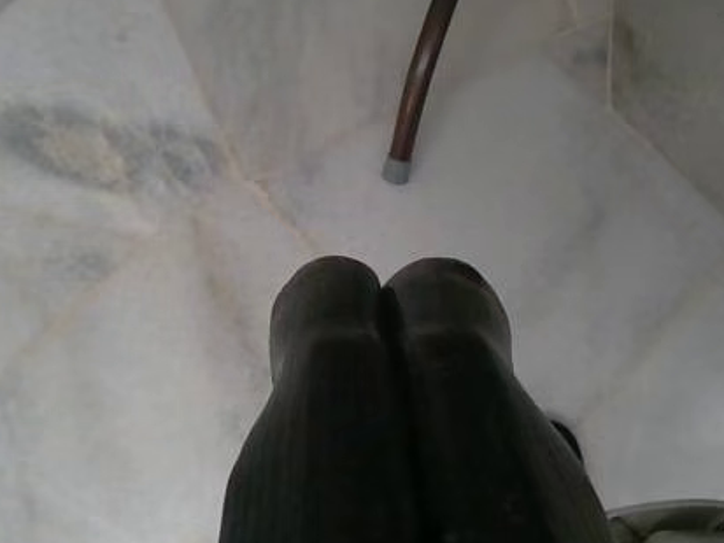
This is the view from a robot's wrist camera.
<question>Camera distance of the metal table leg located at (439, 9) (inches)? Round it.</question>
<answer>23in</answer>
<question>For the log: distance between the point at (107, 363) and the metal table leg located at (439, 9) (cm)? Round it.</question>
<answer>45cm</answer>
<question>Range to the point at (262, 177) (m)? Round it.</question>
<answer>0.71m</answer>
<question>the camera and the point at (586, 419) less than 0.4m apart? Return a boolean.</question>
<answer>false</answer>
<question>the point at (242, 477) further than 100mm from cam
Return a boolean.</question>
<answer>false</answer>
